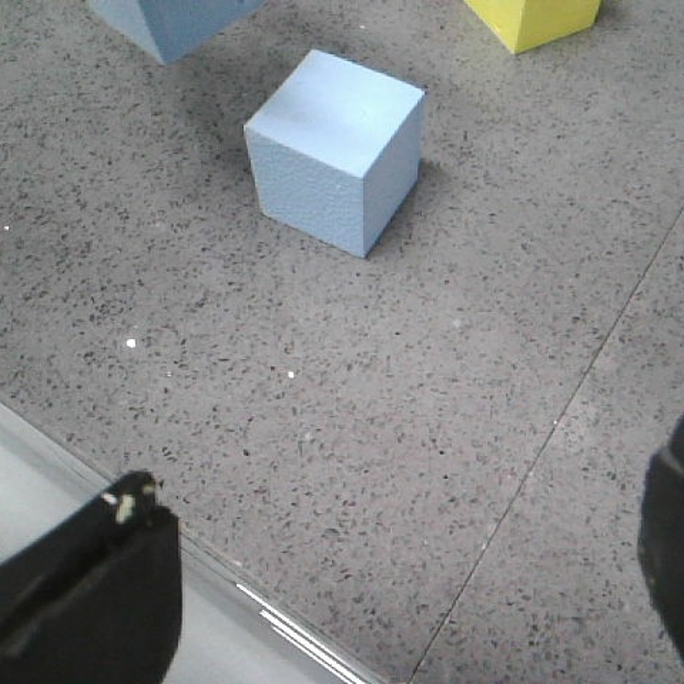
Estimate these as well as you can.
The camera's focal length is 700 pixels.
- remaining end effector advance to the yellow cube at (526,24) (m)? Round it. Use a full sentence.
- Along where the gripper points, the separation between its tips and the yellow cube at (526,24) is 0.35 metres.
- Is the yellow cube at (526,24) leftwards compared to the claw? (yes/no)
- No.
